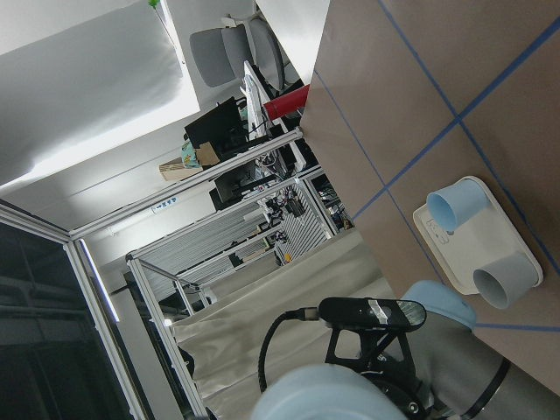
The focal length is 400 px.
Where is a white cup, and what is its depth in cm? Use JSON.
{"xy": [504, 279], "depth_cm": 65.6}
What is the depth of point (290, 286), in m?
1.97
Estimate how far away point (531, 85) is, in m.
0.53
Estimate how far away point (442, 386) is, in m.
0.41
